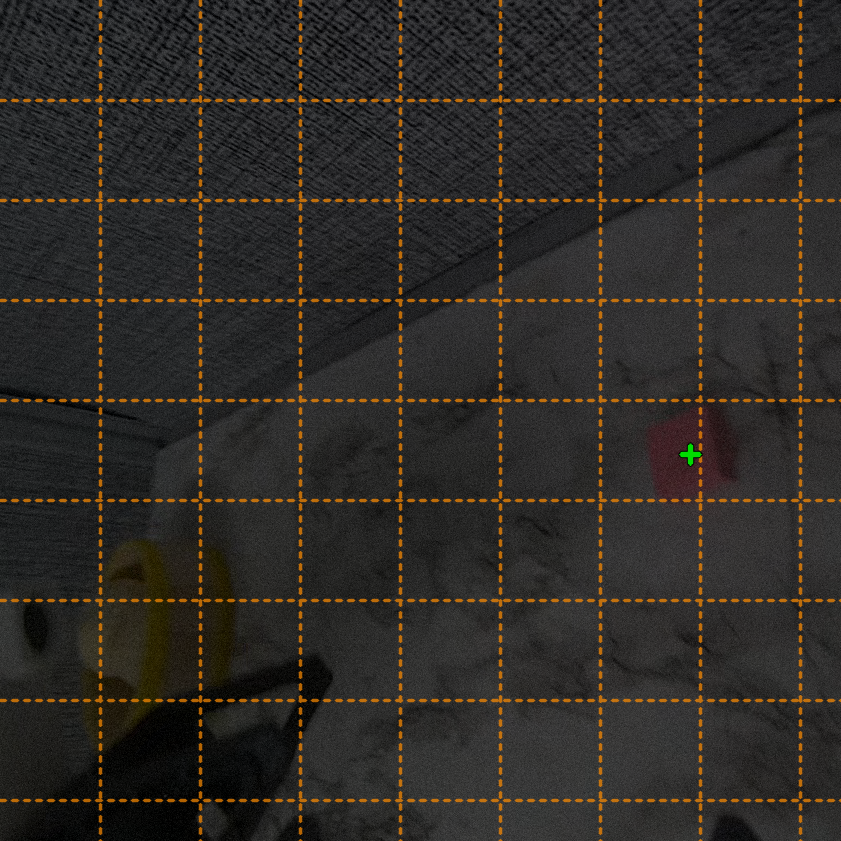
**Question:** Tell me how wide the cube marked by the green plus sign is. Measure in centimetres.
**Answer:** The breadth of the cube marked by the green plus sign is about 3.3 cm.

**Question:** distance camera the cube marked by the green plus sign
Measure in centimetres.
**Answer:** The cube marked by the green plus sign is at a depth of 29.1 cm.

